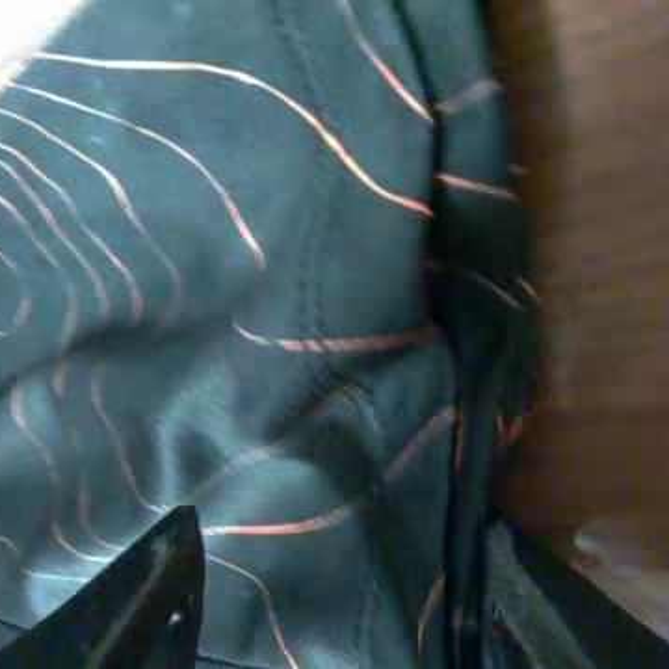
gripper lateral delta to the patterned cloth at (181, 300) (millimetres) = left: 33
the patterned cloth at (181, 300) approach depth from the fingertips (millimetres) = 46
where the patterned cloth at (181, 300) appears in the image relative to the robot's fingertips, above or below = above
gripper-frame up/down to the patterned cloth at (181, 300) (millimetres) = up: 25
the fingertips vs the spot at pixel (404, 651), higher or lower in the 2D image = higher
